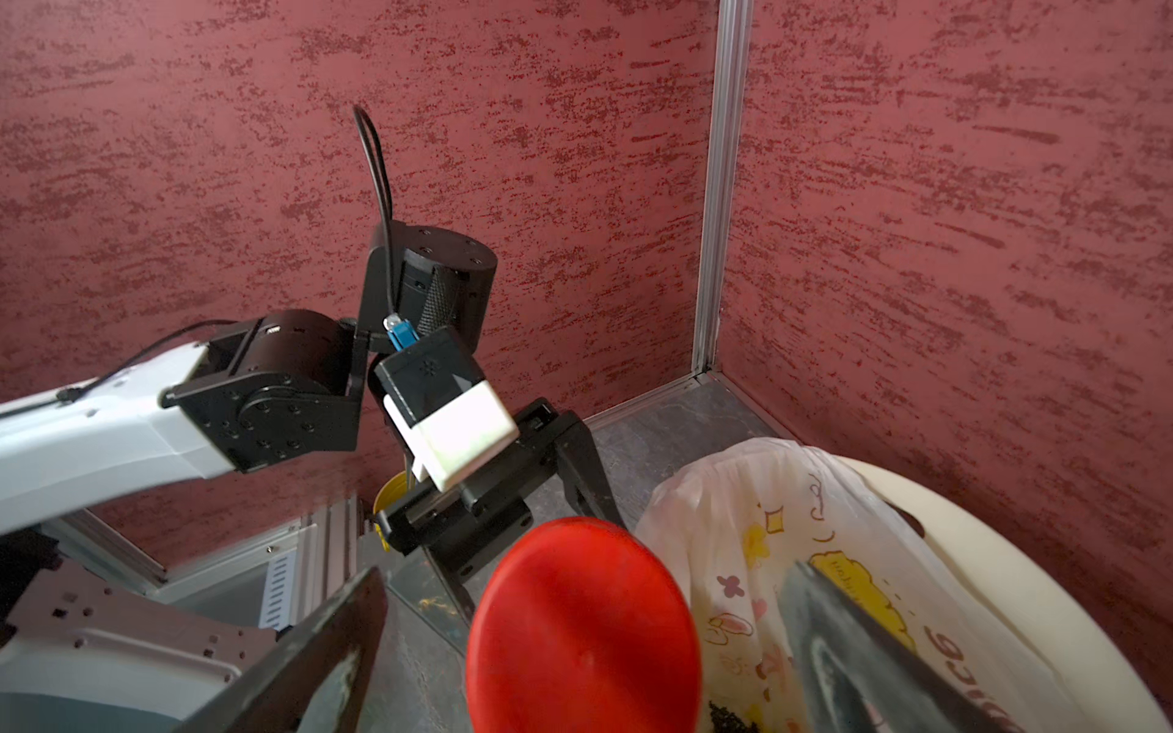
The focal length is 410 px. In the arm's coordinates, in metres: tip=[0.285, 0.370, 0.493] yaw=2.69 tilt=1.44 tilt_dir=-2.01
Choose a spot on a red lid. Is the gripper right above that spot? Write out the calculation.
Red lid: pixel (584, 647)
Spot straight below the gripper: (591, 646)
Offset right in the image ≈ -0.002 m
Offset up in the image ≈ 0.000 m
Image right, in the arm's axes = (cos(yaw), sin(yaw)) = (cos(2.69), sin(2.69)) = (-0.900, 0.436)
Image up, in the arm's axes = (-sin(yaw), cos(yaw)) = (-0.436, -0.900)
Move = offset right × image right + offset up × image up = -0.002 × (-0.900, 0.436) + 0.000 × (-0.436, -0.900) = (0.002, -0.001) m
New position = tip + move = (0.285, 0.370) + (0.002, -0.001) = (0.287, 0.369) m
Length of the move = √(0.002² + (-0.001)²) = 0.002 m
Lined up (within 0.02 m)? 0.002 < 0.02, so yes
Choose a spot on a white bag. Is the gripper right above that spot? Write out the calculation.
White bag: pixel (767, 505)
Spot straight below the gripper: (591, 646)
Offset right in the image ≈ 0.130 m
Offset up in the image ≈ 0.163 m
Image right, in the arm's axes = (cos(yaw), sin(yaw)) = (cos(2.69), sin(2.69)) = (-0.900, 0.436)
Image up, in the arm's axes = (-sin(yaw), cos(yaw)) = (-0.436, -0.900)
Move = offset right × image right + offset up × image up = 0.130 × (-0.900, 0.436) + 0.163 × (-0.436, -0.900) = (-0.188, -0.090) m
New position = tip + move = (0.285, 0.370) + (-0.188, -0.090) = (0.097, 0.280) m
Length of the move = √((-0.188)² + (-0.090)²) = 0.208 m
Lined up (within 0.02 m)? 0.208 ≥ 0.02, so no
